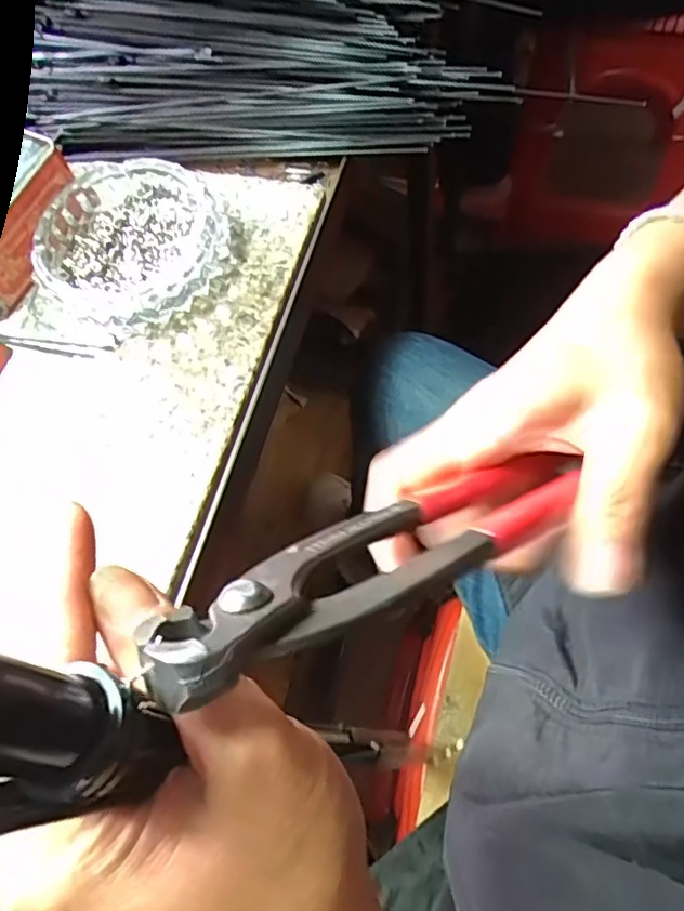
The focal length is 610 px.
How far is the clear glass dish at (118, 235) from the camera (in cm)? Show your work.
Edge pixels: (32, 248), (229, 249)
Actual span ≈ 12.8 cm
Apparent span = sqrt((229 - 32)^2 + (249 - 248)^2) = 197 px
Distance = focal length * actual span / apparent span = 610 * 12.8 / 197 = 39.6 cm
